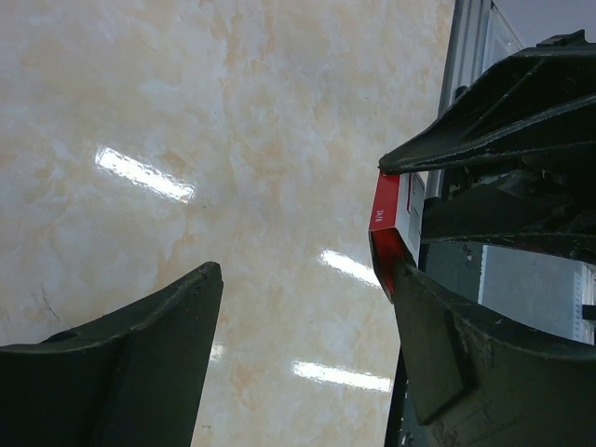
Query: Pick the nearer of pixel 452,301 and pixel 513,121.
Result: Pixel 452,301, I think.
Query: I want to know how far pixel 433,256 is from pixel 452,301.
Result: Roughly 34.2 centimeters.
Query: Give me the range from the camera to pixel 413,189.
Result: That's 16.6 centimeters.
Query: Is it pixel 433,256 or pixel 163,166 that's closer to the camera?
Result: That would be pixel 163,166.
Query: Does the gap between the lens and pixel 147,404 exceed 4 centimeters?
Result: yep
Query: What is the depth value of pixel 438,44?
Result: About 48.1 centimeters.
